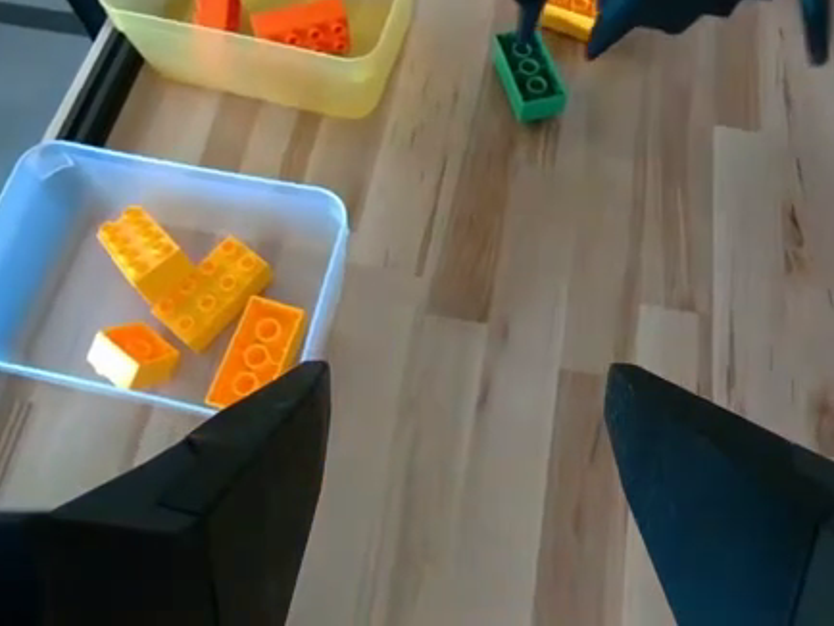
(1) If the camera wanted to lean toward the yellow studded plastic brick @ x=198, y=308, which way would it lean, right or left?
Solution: Left
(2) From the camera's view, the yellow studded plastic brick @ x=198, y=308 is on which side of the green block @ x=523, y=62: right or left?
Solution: Left
